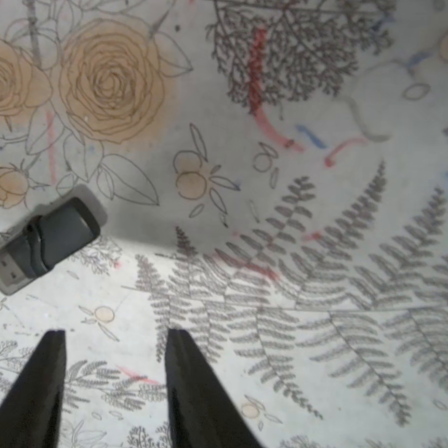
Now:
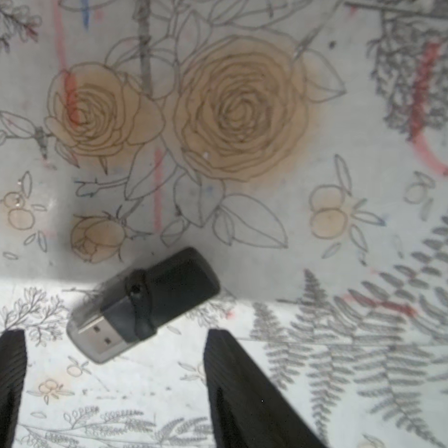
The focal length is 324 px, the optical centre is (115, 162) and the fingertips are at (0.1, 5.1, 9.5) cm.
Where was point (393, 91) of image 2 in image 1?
[232, 70]
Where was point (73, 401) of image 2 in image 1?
out of view
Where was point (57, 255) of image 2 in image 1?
out of view
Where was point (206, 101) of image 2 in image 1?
[83, 73]
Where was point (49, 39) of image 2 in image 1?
out of view
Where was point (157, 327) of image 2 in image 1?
[52, 267]
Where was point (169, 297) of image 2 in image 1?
[57, 239]
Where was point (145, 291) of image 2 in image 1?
[37, 231]
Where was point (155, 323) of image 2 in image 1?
[49, 262]
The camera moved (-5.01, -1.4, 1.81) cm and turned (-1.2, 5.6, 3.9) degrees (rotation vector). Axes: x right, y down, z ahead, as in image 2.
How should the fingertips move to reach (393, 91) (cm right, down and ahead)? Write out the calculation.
Match in image 1: (232, 70)
Lens distortion: small
Without the rotation = (232, 70) rotated by (1.2, -5.6, -3.9) degrees = (191, 59)
Shift in x = 191 - 393 = -202 px
Pixels from centre = 191 - 115 = 76 px
Depth = (focal length × move right - pixels from centre × move ahead) / shift = (324 × (-5.01) - 76 × 1.81) / (-202) = (-1623.24 - 137.56) / (-202) = -1760.8 / (-202) = 8.7 cm
Right of the camera = (x - centre x) × depth / focal length = (393 - 115) × 8.7 / 324 = 7.5 cm
Down from the camera = (y - centre y) × depth / focal length = (91 - 162) × 8.7 / 324 = -1.9 cm
From the fingertips = (right, down, depth) - fingertips = (7.5, -1.9, 8.7) - (0.1, 5.1, 9.5) = (7.4, -7.0, -0.8) cm
If I closed now, would that point be between the fingertips? no
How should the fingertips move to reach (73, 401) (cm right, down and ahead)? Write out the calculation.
Match in image 1: out of view, so can't triangulate
Depth ≈ 13.5 cm
Right of the camera ≈ -1.7 cm
Down from the camera ≈ 9.3 cm
From the fingertips = (right, down, depth) - fingertips = (-1.7, 9.3, 13.5) - (0.1, 5.1, 9.5) = (-1.8, 4.2, 4.0) cm
If I closed now, would that point be between the fingertips? no
